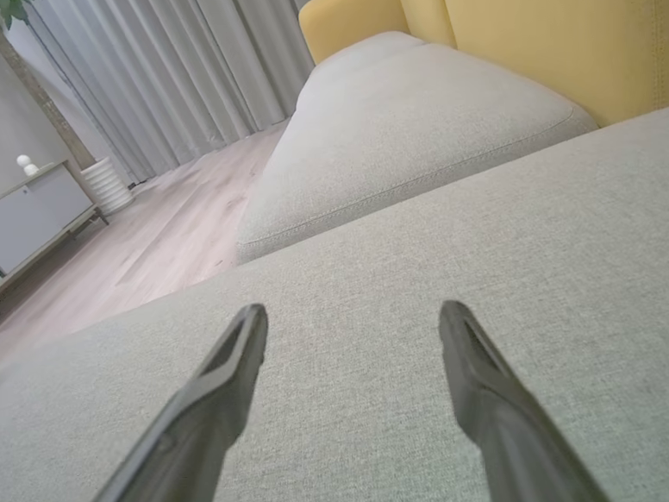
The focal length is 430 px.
The spot at (176, 84) sits 3.68m from the camera.
The additional distance from the camera to the spot at (122, 134), beyond the spot at (3, 65), is 0.76m.
From the viewpoint of this photo, the spot at (486, 223) is 0.31m away.
The depth at the spot at (21, 303) is 2.26m.
